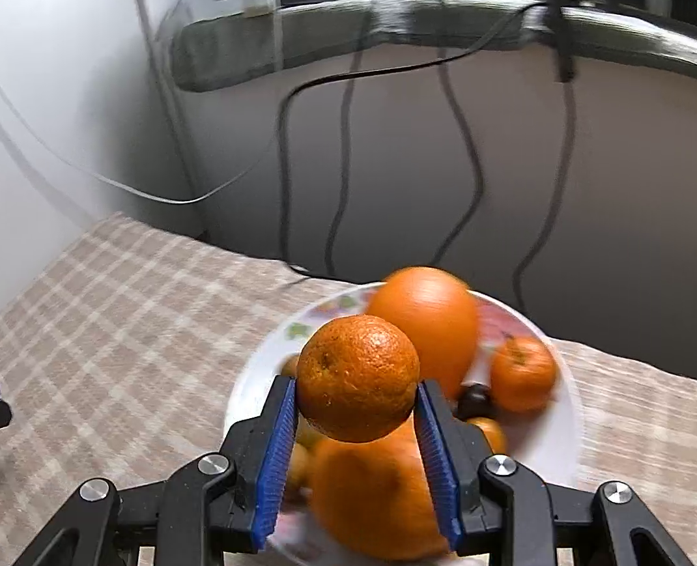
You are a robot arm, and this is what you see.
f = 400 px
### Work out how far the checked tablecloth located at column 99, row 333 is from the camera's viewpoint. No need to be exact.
0.30 meters

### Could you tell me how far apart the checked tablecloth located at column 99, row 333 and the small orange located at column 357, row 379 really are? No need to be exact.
0.29 meters

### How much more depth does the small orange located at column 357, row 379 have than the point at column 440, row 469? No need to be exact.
0.02 meters

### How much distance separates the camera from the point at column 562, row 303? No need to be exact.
0.37 meters

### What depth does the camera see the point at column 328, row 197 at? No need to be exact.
0.44 meters

